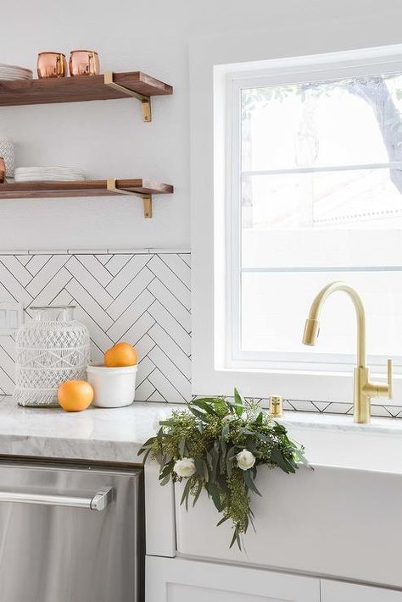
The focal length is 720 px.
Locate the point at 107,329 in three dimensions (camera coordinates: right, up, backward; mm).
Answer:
(-304, -94, -2324)

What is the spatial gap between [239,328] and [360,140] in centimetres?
68

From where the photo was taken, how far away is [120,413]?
2.09 meters

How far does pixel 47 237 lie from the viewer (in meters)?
2.37

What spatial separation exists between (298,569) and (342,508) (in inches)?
7.1

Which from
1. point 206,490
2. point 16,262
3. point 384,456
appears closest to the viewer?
point 206,490

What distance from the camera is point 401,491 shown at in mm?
1500

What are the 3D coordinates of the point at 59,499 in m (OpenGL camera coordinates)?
(-0.33, -0.47, -1.69)

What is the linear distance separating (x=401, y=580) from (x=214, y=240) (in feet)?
3.59

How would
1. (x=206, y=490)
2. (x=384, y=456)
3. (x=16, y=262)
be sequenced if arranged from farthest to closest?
(x=16, y=262)
(x=384, y=456)
(x=206, y=490)

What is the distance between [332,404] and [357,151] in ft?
2.49

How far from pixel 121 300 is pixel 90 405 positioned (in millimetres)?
354

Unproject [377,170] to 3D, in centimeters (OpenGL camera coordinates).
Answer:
(53, 39, -213)

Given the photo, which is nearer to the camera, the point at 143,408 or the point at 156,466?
the point at 156,466

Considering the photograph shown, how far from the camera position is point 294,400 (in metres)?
2.14

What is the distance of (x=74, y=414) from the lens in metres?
2.07

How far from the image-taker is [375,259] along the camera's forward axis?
214cm

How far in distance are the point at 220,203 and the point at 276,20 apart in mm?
558

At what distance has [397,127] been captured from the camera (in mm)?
2098

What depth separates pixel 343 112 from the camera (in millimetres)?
2150

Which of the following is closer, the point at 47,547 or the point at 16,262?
the point at 47,547

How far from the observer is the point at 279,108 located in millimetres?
2219

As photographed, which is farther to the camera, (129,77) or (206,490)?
(129,77)
